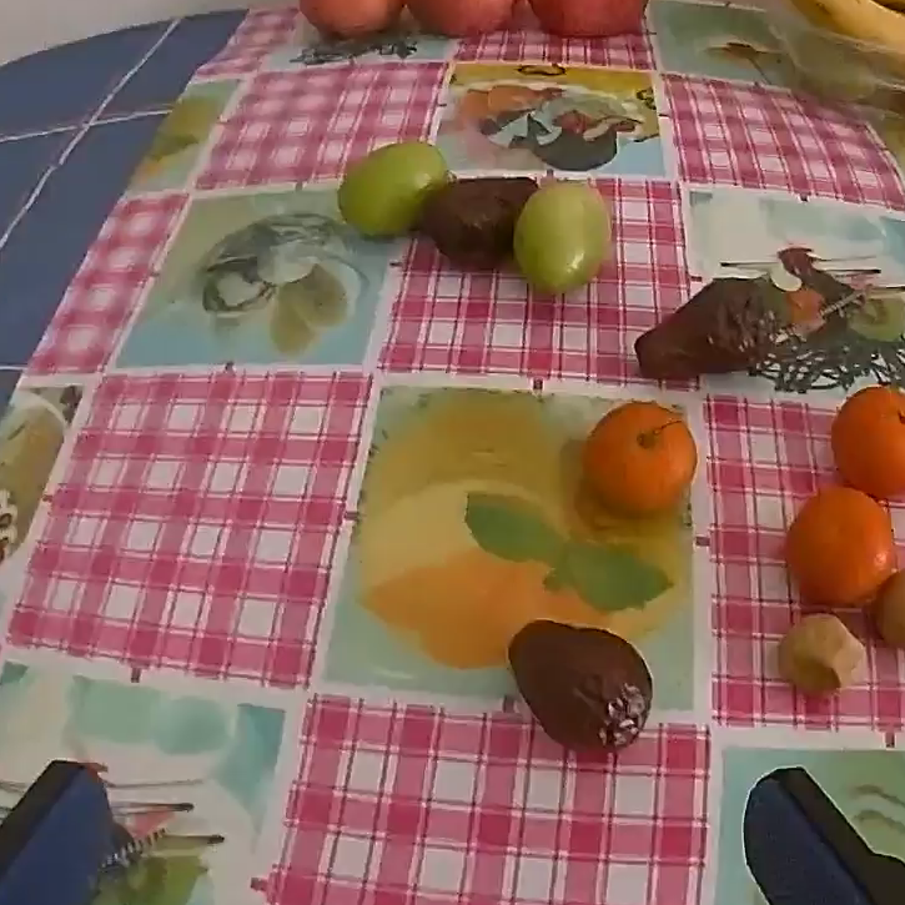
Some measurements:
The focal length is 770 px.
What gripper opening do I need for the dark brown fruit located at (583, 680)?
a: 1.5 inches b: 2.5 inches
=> a
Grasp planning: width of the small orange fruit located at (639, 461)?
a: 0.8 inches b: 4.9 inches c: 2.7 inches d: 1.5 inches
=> d
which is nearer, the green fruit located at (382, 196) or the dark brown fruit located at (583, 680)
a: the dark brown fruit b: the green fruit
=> a
